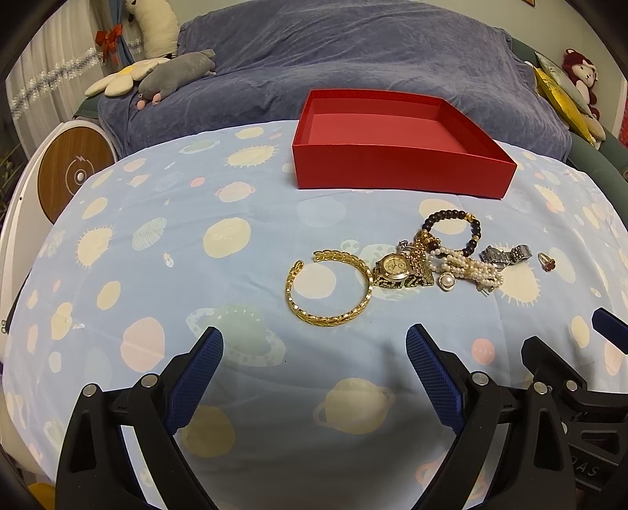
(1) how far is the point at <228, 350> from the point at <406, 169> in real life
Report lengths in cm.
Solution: 21.3 cm
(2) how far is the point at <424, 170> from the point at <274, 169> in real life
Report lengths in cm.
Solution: 16.2 cm
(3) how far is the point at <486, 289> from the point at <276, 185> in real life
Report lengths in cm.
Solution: 21.9 cm
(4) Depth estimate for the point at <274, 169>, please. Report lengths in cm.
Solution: 26.1 cm
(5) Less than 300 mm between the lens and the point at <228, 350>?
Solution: yes
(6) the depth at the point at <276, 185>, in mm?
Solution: 242 mm
